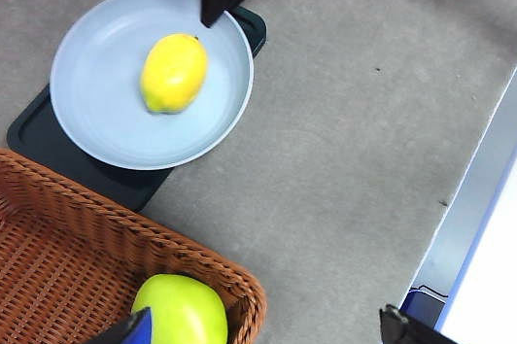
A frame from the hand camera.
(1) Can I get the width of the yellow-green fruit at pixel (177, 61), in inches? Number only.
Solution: 2.2
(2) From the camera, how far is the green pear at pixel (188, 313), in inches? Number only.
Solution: 12.5
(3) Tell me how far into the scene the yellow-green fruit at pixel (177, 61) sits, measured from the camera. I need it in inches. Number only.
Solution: 16.3
